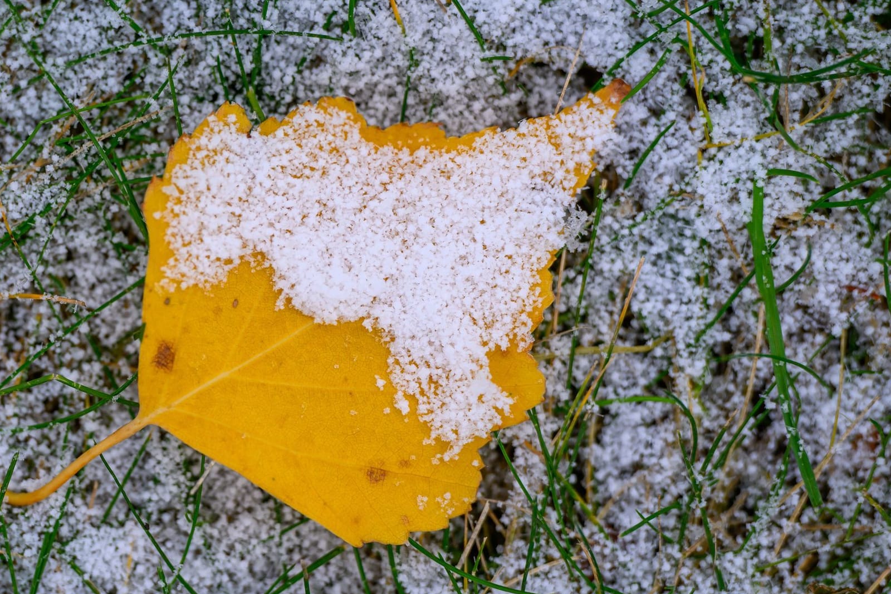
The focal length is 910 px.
what depth is the leaf stem seen at [76, 464] at
Use centimeters. Round it. Leave out the unit.
Answer: 10
Check: the yellow leaf seen at [303, 379] nearer than 4.7 centimeters to camera?
Answer: Nope.
What is the Euclidean distance between the yellow leaf seen at [303, 379] and the leaf stem seen at [76, 464]? Use centimeters. Round it. Leave out the unit.
Answer: 3
Please tell me the depth of pixel [89, 578] as seen from the camera. Use centimeters. Round it. Leave out the unit.
Answer: 11
What distance is pixel [119, 18] from the camera at? Use centimeters. Round it. Leave out the unit.
Answer: 11
How far away does pixel [194, 248] sit from the point where this was shot? Use centimeters. Round it. Leave out the unit.
Answer: 10
